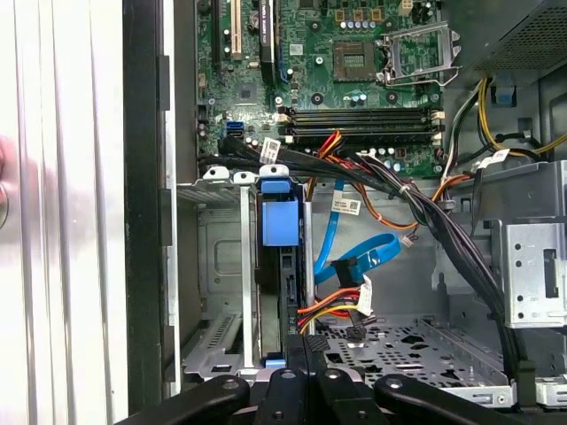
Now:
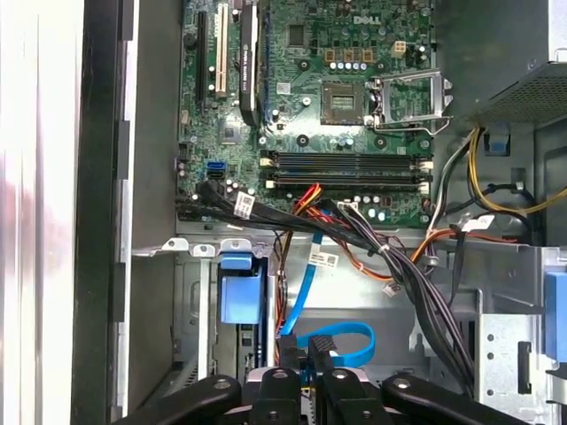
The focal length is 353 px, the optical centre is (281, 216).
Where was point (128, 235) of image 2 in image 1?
[172, 163]
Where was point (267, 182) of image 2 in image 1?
[287, 137]
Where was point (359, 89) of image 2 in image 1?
[369, 47]
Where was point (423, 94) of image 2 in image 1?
[431, 49]
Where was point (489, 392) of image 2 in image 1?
[519, 298]
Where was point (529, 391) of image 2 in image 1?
[556, 295]
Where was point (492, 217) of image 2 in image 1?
[507, 151]
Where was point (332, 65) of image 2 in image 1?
[342, 25]
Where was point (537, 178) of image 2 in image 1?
[543, 126]
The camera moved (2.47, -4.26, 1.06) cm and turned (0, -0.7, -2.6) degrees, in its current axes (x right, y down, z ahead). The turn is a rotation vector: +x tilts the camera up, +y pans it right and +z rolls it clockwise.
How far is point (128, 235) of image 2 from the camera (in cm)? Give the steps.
Match in image 1: (172, 163)
Lens distortion: small
Without the rotation = (172, 163) rotated by (0, 0.7, 2.6) degrees = (179, 158)
Disparity in y = 158 − 235 = -77 px
Pixels from centre = 158 − 216 = -58 px
Depth = (focal length × move down − pixels from centre × move ahead) / disparity = (353 × (-4.26) − (-58) × 1.06) / (-77) = (-1503.78 − (-61.48)) / (-77) = -1442.3 / (-77) = 18.7 cm
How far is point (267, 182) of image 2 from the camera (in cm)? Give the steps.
Match in image 1: (287, 137)
Lens distortion: small
Without the rotation = (287, 137) rotated by (0, 0.7, 2.6) degrees = (295, 137)
Disparity in y = 137 − 182 = -45 px
Pixels from centre = 137 − 216 = -79 px
Depth = (focal length × move down − pixels from centre × move ahead) / disparity = (353 × (-4.26) − (-79) × 1.06) / (-45) = (-1503.78 − (-83.74)) / (-45) = -1420.04 / (-45) = 31.6 cm
